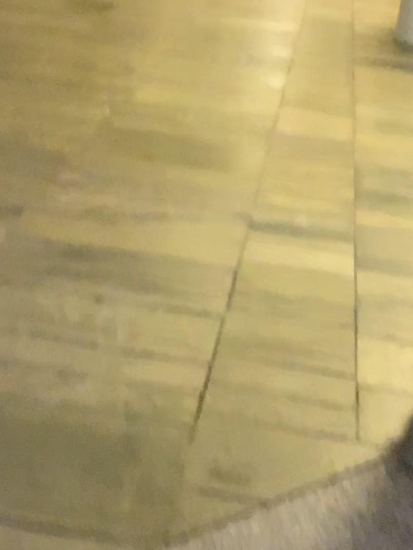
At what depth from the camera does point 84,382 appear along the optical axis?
1.62 meters

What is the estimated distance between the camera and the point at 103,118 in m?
3.12

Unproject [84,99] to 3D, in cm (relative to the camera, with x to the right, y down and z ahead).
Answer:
(-48, -69, 332)

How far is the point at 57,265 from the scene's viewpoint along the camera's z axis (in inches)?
80.1

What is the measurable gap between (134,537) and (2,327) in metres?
0.65

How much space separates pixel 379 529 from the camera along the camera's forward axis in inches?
52.6

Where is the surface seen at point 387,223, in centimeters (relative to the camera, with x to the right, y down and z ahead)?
(54, -16, 250)

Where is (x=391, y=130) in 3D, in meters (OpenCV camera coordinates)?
(0.74, -0.58, 3.36)

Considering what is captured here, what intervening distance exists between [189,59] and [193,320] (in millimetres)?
2443

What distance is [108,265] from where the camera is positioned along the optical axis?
81.3 inches

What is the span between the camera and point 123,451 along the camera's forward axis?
57.0 inches

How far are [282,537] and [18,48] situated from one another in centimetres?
318

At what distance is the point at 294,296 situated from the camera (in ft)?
6.66

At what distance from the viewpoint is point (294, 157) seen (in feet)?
9.68

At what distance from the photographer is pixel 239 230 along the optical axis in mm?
2343
